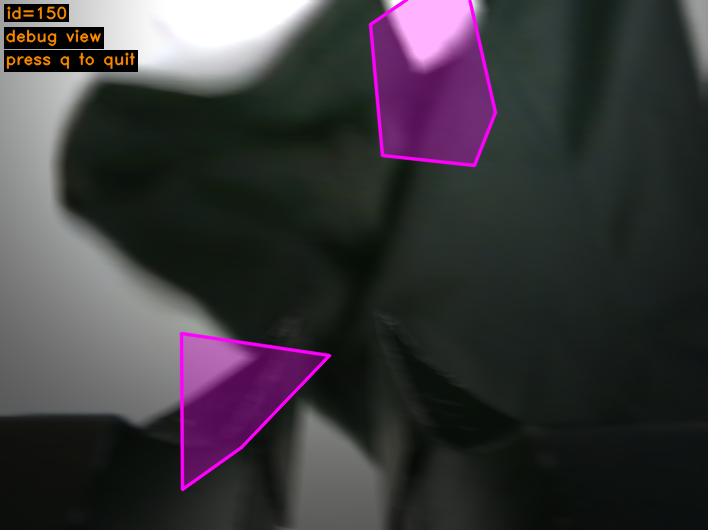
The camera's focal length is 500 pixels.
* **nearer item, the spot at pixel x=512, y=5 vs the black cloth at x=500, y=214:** spot at pixel x=512, y=5
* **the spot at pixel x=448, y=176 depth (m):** 0.19
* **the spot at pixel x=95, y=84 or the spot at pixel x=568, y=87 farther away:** spot at pixel x=568, y=87
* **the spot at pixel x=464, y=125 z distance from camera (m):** 0.18
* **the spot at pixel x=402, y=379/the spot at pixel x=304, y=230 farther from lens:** spot at pixel x=304, y=230
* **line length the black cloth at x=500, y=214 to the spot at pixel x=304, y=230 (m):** 0.09
